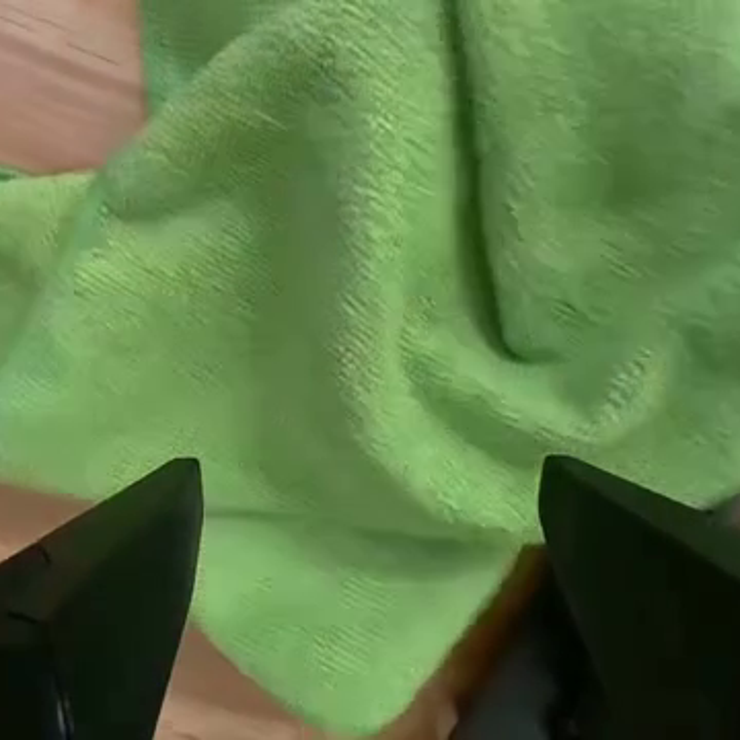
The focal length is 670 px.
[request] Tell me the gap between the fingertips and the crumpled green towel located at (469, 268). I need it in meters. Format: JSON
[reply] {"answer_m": 0.068}
